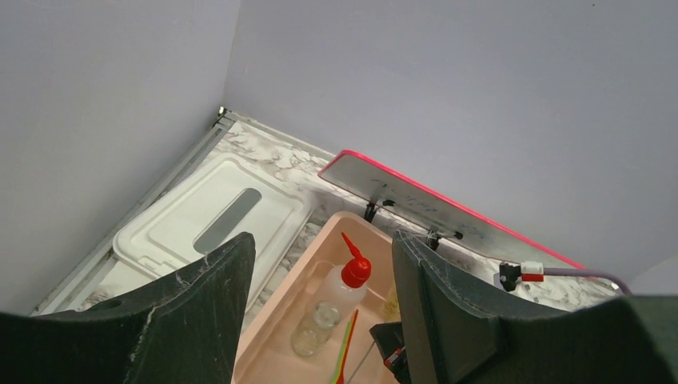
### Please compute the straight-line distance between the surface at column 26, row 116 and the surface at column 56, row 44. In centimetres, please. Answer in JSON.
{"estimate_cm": 6.9}

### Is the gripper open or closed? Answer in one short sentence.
The gripper is open.

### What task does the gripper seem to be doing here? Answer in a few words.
Reaching into a bin of items

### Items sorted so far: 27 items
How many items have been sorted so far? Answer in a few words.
27 items

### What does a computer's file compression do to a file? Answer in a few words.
Makes it take less space

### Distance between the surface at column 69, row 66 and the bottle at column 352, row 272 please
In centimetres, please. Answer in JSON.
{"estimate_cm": 36.9}

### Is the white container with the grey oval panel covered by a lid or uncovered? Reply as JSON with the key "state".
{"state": "covered"}

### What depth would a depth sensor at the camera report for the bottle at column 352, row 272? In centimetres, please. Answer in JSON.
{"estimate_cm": 44.2}

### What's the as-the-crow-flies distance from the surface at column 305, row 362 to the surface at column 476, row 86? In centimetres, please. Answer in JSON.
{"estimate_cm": 59.0}

